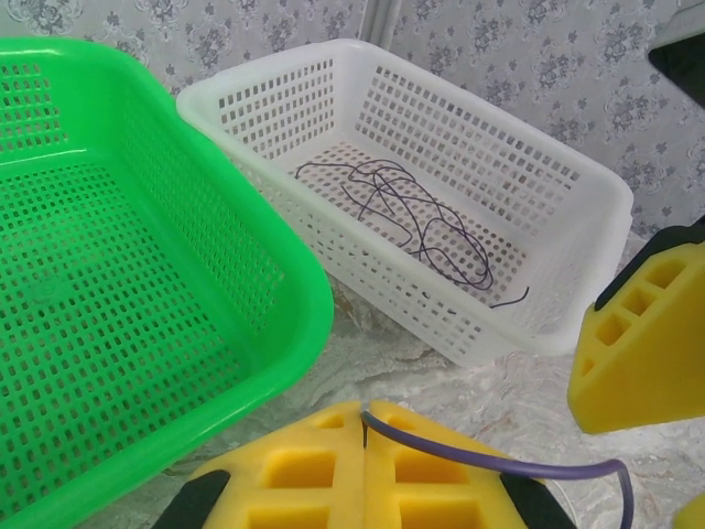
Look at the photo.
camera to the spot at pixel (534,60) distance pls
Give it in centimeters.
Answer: About 60.7 cm.
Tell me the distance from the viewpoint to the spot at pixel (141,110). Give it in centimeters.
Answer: About 35.7 cm.
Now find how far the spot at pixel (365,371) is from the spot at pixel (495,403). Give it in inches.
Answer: About 4.2 in.
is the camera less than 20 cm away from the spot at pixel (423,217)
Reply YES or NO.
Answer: NO.
